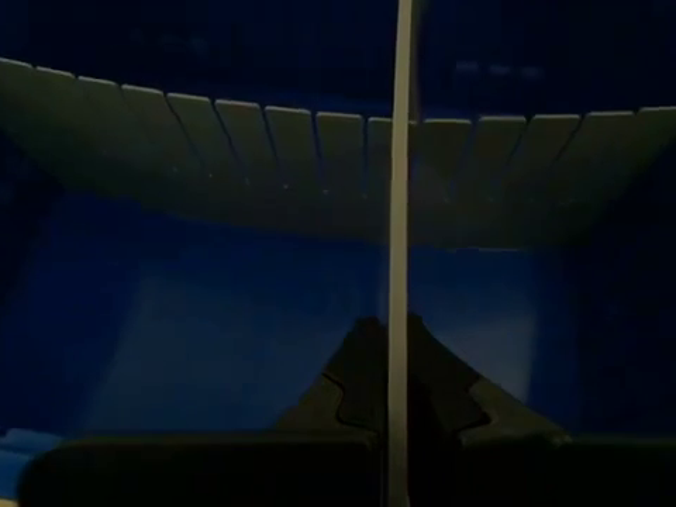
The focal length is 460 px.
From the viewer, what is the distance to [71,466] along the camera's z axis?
0.115ft

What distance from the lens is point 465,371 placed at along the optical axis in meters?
0.075

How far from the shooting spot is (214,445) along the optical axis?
0.034 metres

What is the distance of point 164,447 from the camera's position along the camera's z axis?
0.034 metres

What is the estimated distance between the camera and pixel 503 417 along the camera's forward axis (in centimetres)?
6.0
